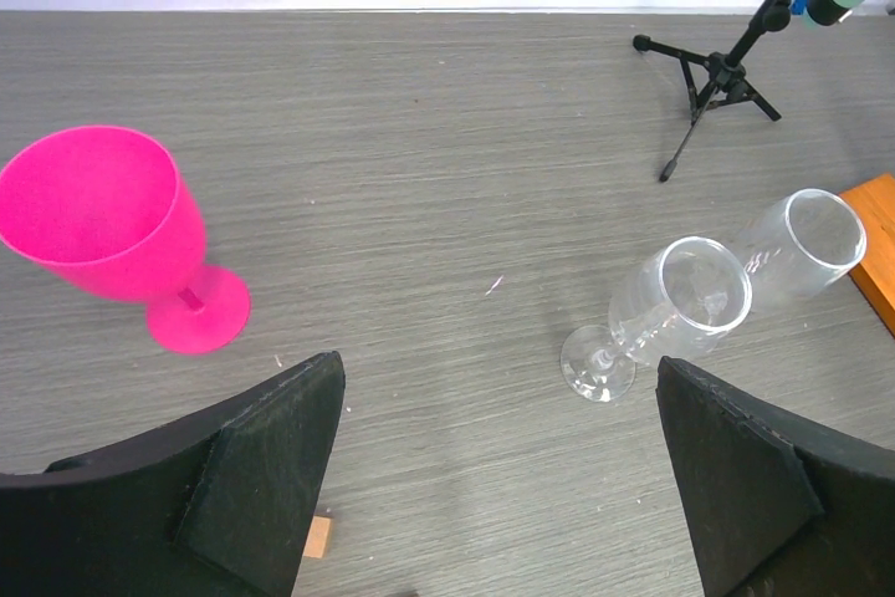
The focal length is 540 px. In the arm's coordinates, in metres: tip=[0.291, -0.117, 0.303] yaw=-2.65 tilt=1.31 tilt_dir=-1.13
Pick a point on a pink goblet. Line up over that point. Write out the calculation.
Pink goblet: pixel (106, 224)
Spot straight below the gripper: (431, 482)
Error right in the picture ≈ -0.215 m
Error up in the picture ≈ 0.135 m
Picture right, in the arm's axes = (cos(yaw), sin(yaw)) = (cos(-2.65), sin(-2.65)) = (-0.882, -0.472)
Picture up, in the arm's axes = (-sin(yaw), cos(yaw)) = (0.472, -0.882)
Move = error right × picture right + error up × picture up = -0.215 × (-0.882, -0.472) + 0.135 × (0.472, -0.882) = (0.253, -0.018) m
New position = tip + move = (0.291, -0.117) + (0.253, -0.018) = (0.544, -0.135) m
Length of the move = √(0.253² + (-0.018)²) = 0.254 m
Lined up before the move (within 0.02 m)? 0.254 ≥ 0.02, so no
